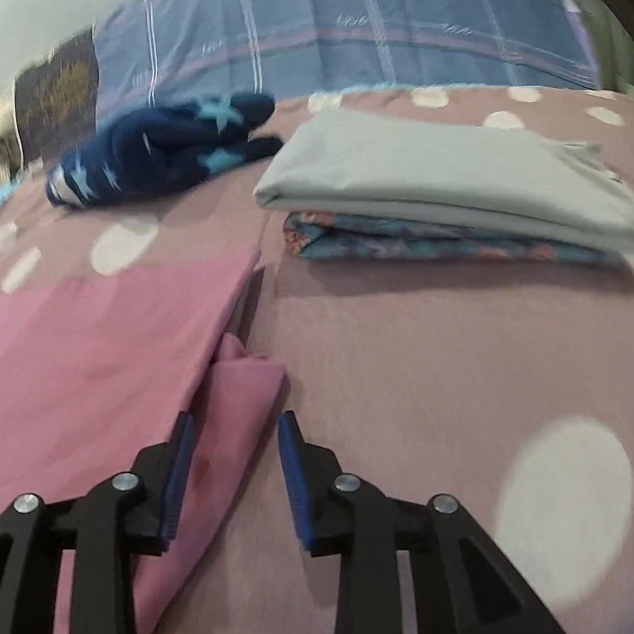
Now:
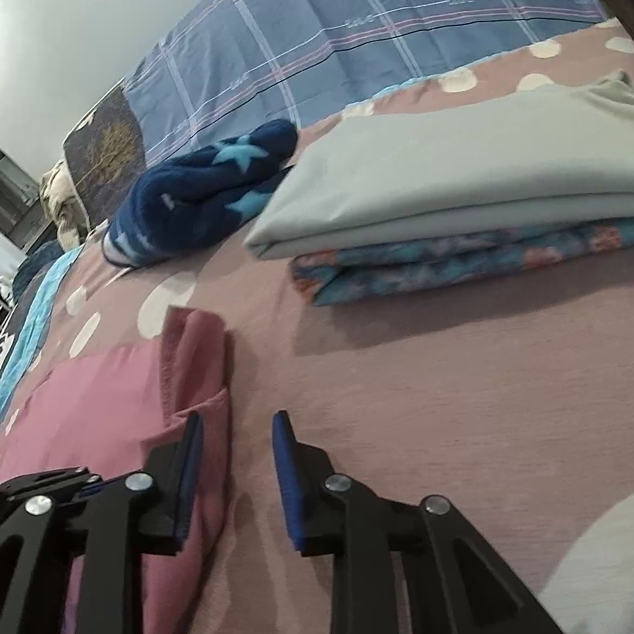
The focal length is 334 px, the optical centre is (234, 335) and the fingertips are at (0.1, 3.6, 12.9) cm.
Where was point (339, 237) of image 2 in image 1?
[340, 204]
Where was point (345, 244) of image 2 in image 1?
[344, 210]
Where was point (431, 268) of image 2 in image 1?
[406, 244]
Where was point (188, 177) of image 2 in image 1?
[170, 126]
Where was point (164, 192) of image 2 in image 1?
[145, 135]
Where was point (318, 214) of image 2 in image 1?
[327, 181]
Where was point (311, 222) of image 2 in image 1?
[322, 186]
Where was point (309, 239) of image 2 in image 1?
[313, 200]
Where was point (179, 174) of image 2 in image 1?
[163, 121]
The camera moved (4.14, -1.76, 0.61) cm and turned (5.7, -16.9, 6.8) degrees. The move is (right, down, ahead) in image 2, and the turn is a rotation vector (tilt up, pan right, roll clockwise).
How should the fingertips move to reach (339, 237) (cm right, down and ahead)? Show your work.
In image 1: (340, 204)
Lens distortion: noticeable, but triangulation still works here
Without the rotation = (340, 204) rotated by (-5.7, 16.9, -6.8) degrees = (439, 207)
Disparity in x = 439 − 339 = 100 px
Pixels from centre = 439 − 234 = 205 px
Depth = (focal length × move right − pixels from centre × move ahead) / disparity = (334 × 4.14 − 205 × 0.61) / 100 = (1382.76 − 125.05) / 100 = 1257.71 / 100 = 12.6 cm
Right of the camera ≈ 4.3 cm
Down from the camera ≈ -3.9 cm
Offset = (right, down, depth) − fingertips = (4.3, -3.9, 12.6) − (0.1, 3.6, 12.9) = (4.2, -7.5, -0.3) cm
Is that point where the fingertips would close? no
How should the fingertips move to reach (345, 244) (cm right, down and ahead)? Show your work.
In image 1: (344, 210)
Lens distortion: noticeable, but triangulation still works here
Without the rotation = (344, 210) rotated by (-5.7, 16.9, -6.8) degrees = (445, 212)
Disparity in x = 445 − 345 = 100 px
Pixels from centre = 445 − 234 = 211 px
Depth = (focal length × move right − pixels from centre × move ahead) / disparity = (334 × 4.14 − 211 × 0.61) / 100 = (1382.76 − 128.71) / 100 = 1254.05 / 100 = 12.5 cm
Right of the camera ≈ 4.5 cm
Down from the camera ≈ -3.6 cm
Offset = (right, down, depth) − fingertips = (4.5, -3.6, 12.5) − (0.1, 3.6, 12.9) = (4.4, -7.2, -0.4) cm
Is that point where the fingertips would close? no
